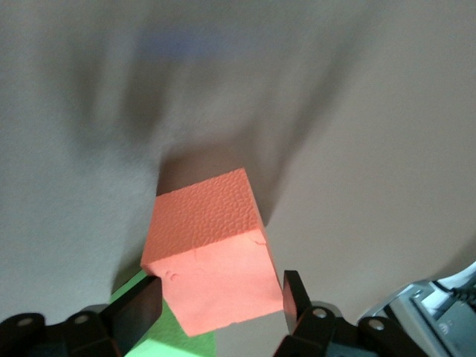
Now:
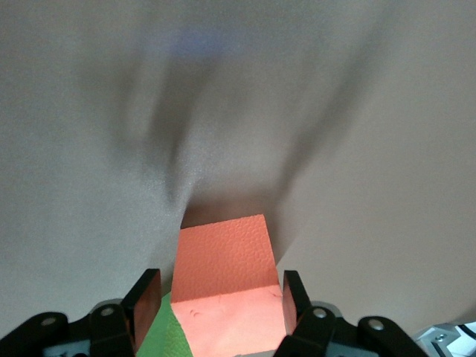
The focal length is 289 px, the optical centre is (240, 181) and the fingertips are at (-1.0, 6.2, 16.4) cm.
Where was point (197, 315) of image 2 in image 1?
[174, 277]
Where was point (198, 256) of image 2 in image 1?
[173, 216]
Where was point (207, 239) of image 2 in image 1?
[183, 200]
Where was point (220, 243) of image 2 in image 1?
[197, 201]
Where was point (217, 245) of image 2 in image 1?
[194, 204]
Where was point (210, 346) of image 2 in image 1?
[197, 314]
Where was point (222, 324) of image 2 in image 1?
[204, 286]
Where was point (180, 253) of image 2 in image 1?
[155, 217]
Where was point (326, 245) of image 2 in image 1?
[314, 205]
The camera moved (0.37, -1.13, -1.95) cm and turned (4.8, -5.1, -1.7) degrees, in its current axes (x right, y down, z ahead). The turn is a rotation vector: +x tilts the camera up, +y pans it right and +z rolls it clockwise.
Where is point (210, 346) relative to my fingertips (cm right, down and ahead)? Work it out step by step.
Same point in image 1: (197, 314)
Lens distortion: small
Corrected for the turn = (197, 314) rotated by (-4.8, 5.1, 1.7) degrees = (217, 342)
Disparity in x = 217 - 210 = 7 px, too small to triangulate
Depth ≈ 16.3 cm
Right of the camera = (x - centre x) * depth / focal length = (210 - 240) * 16.3 / 289 = -1.7 cm
Down from the camera = (y - centre y) * depth / focal length = (346 - 181) * 16.3 / 289 = 9.3 cm
Offset = (right, down, depth) - fingertips = (-1.7, 9.3, 16.3) - (-1.0, 6.2, 16.4) = (-0.7, 3.1, -0.1) cm
Would the fingertips close on that exact spot? no
